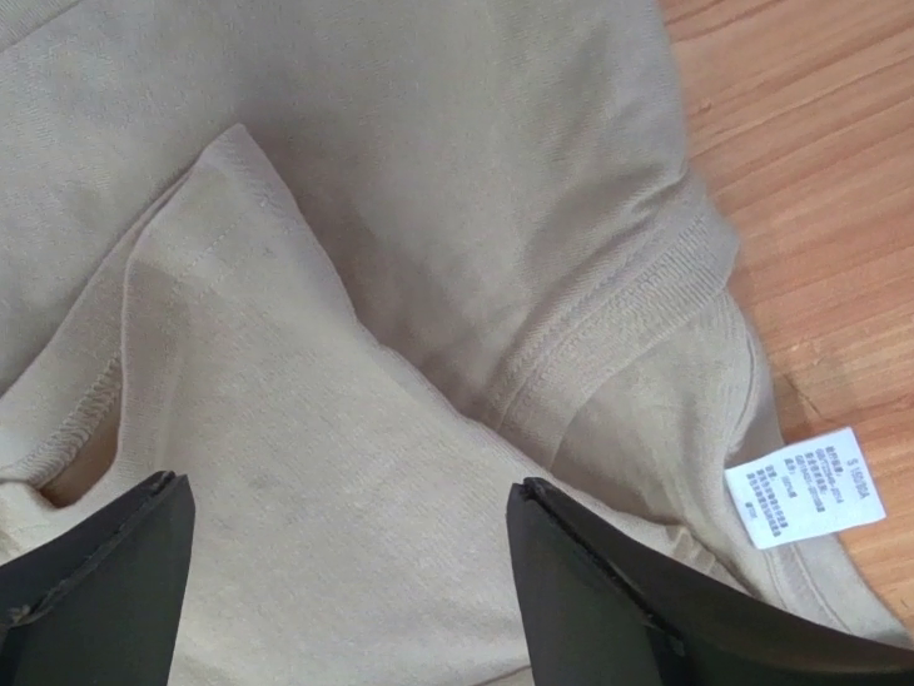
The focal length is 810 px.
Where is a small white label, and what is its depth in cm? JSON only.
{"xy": [805, 496], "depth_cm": 23.4}
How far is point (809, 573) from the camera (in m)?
0.249
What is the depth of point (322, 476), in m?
0.226
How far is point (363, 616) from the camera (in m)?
0.251
